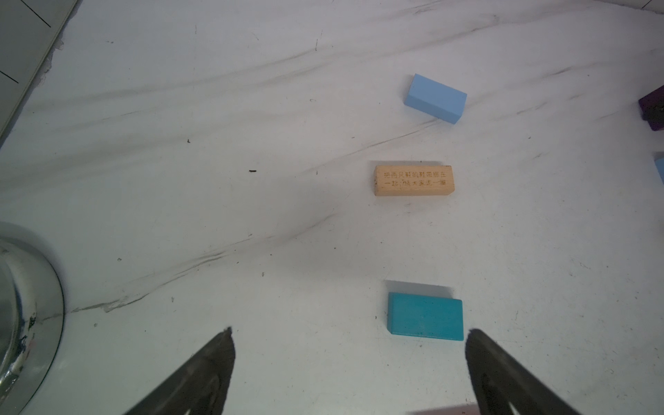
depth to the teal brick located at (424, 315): 7.4 inches
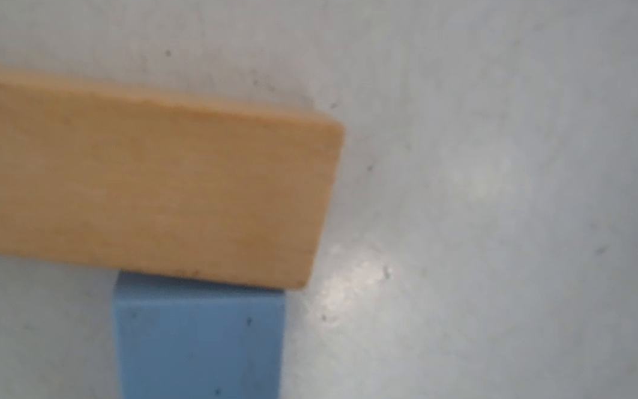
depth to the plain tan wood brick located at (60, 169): 1.9 inches
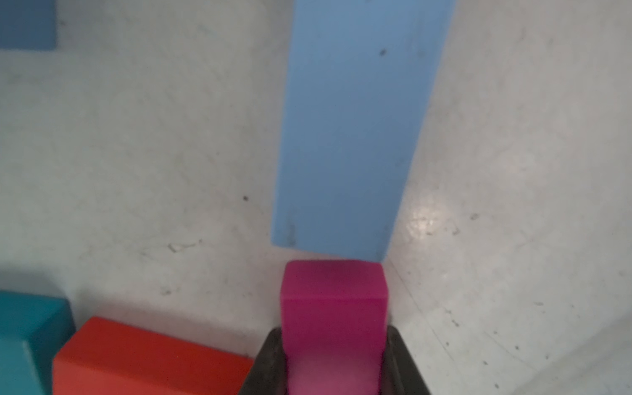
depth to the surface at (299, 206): 2.5 inches
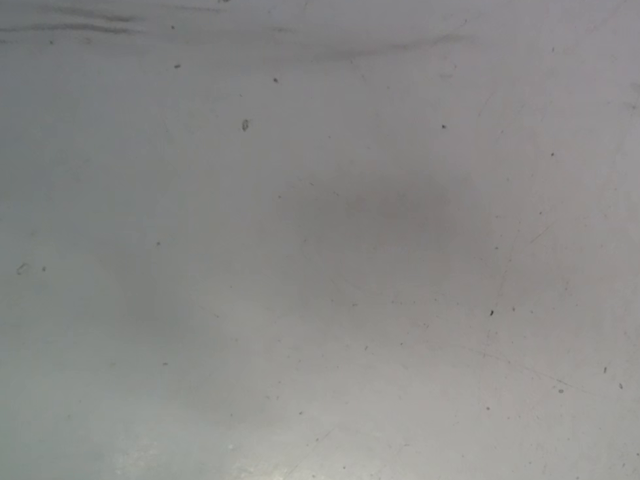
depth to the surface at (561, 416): 6.0 inches
